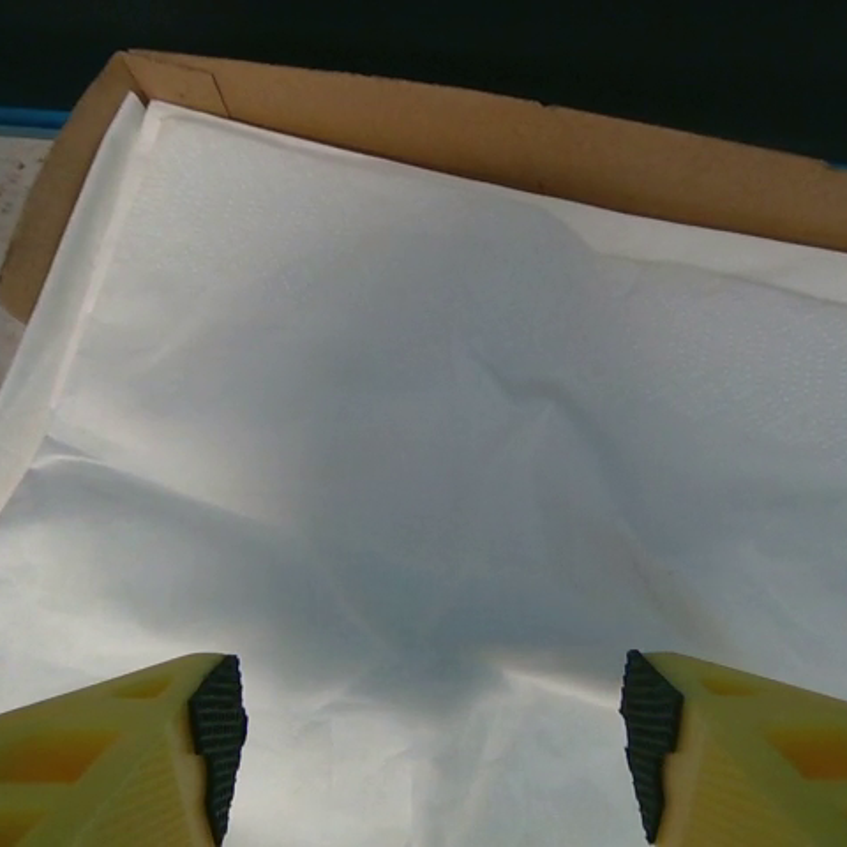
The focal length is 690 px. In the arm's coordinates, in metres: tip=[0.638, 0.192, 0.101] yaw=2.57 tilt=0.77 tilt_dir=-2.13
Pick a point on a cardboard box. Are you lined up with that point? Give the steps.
Cardboard box: at (560, 133)
Going straight down, the gripper lands at: (434, 677)
Offset right in the picture ≈ 0.029 m
Offset up in the picture ≈ 0.110 m
Picture right, in the arm's axes = (cos(yaw), sin(yaw)) = (cos(2.57), sin(2.57)) = (-0.841, 0.541)
Picture up, in the arm's axes = (-sin(yaw), cos(yaw)) = (-0.541, -0.841)
Move = offset right × picture right + offset up × picture up = 0.029 × (-0.841, 0.541) + 0.110 × (-0.541, -0.841) = (-0.084, -0.077) m
New position = tip + move = (0.638, 0.192) + (-0.084, -0.077) = (0.554, 0.115) m
Distance to move = √((-0.084)² + (-0.077)²) = 0.114 m
Lined up (within 0.02 m)? 0.114 ≥ 0.02, so no
